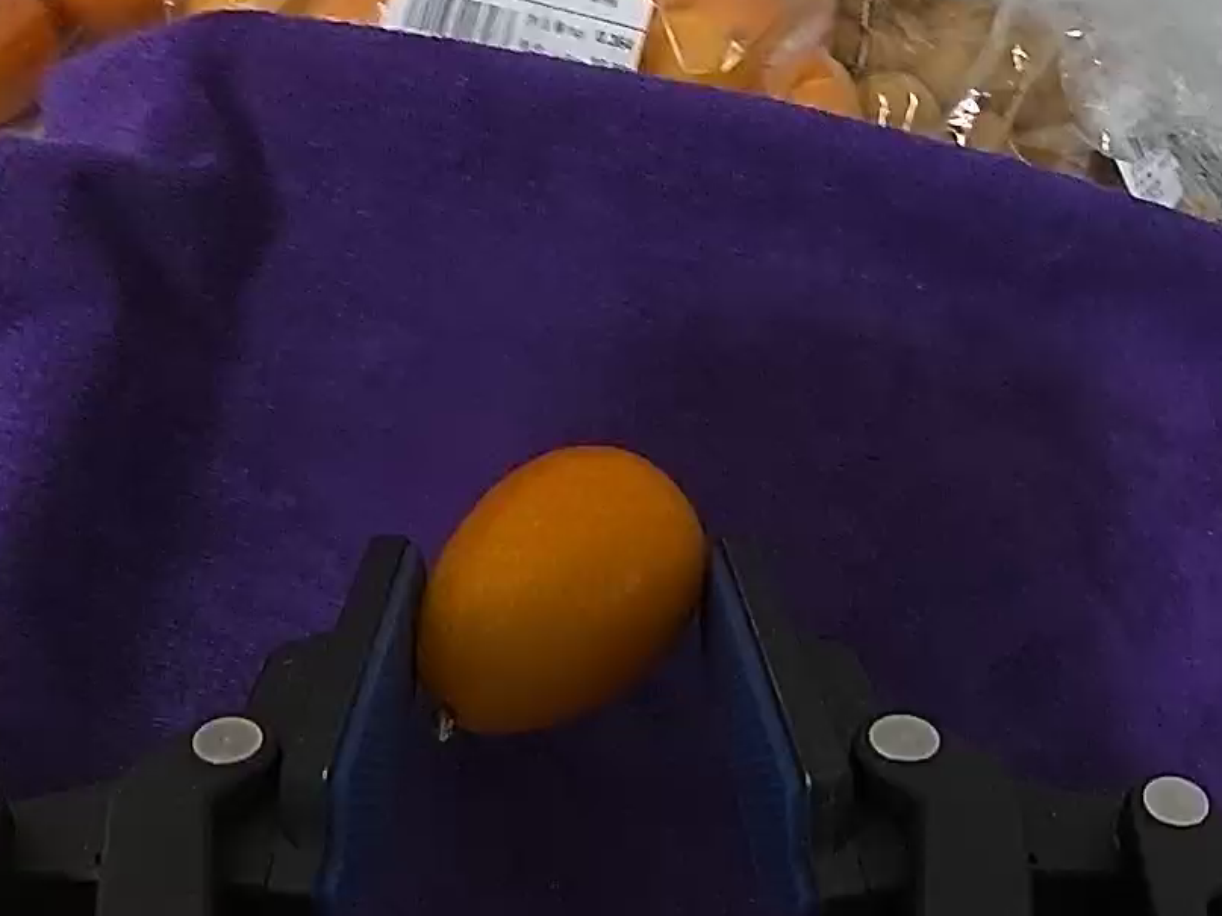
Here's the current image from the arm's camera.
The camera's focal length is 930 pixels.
Distance, the small orange fruit at (573, 576) to the purple cloth at (294, 282)? Give it in centimetres. Just the number.
Answer:
8.6
closest to cam between the small orange fruit at (573, 576) and the purple cloth at (294, 282)?
Answer:
small orange fruit
To grasp the small orange fruit at (573, 576), what opening width is needed? Give it in centimetres. Just the number.
Answer:
4.1
